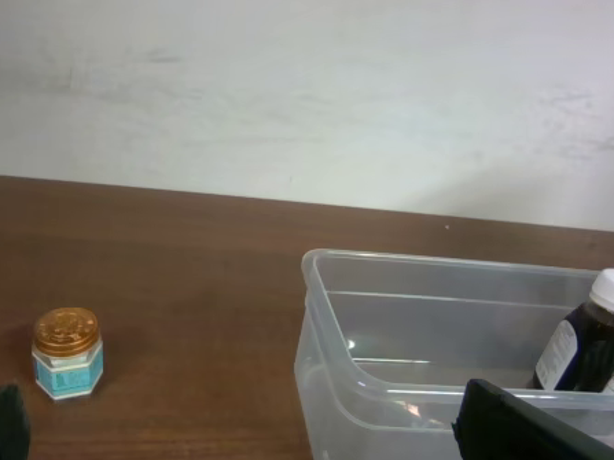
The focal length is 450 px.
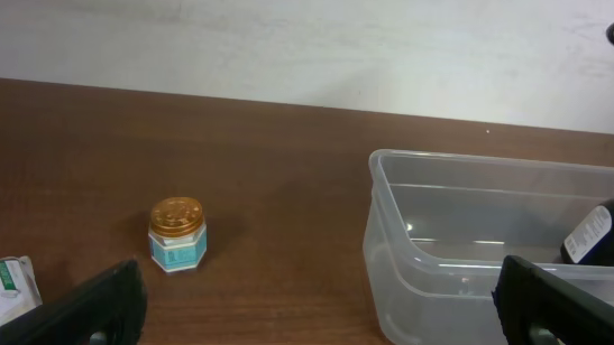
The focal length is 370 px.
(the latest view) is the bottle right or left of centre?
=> right
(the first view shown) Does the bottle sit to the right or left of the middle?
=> right
